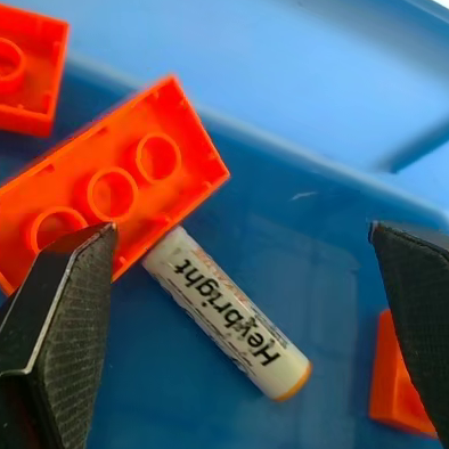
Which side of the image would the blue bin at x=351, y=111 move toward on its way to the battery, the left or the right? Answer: left
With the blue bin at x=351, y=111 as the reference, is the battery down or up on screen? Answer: down
